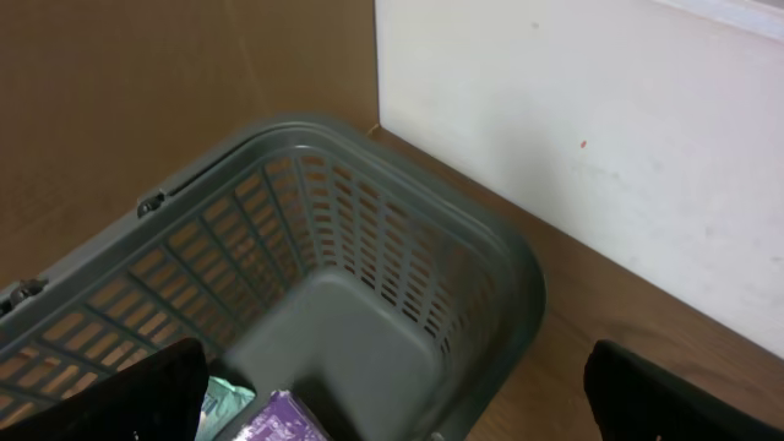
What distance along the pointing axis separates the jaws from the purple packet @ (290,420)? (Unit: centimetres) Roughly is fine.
19 centimetres

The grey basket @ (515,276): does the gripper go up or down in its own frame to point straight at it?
down

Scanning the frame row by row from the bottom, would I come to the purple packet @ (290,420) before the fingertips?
yes

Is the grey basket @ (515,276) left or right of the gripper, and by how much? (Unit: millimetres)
right: 88 millimetres

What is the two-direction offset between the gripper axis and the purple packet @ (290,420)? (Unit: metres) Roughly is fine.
left: 0.10 metres; down: 0.28 metres

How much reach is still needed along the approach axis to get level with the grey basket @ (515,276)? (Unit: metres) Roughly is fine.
0.17 metres

